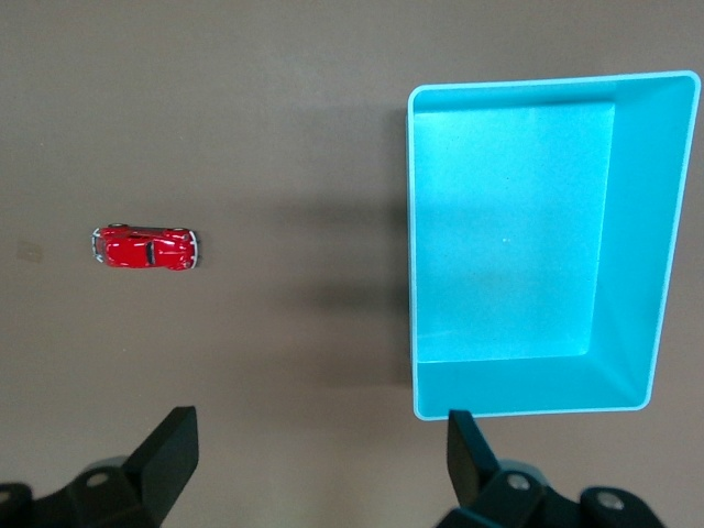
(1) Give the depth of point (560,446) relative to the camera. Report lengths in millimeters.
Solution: 558 mm
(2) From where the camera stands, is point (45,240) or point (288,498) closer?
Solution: Point (45,240)
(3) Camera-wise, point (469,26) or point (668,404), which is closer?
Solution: Point (469,26)
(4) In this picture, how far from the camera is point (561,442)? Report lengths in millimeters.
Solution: 557 mm
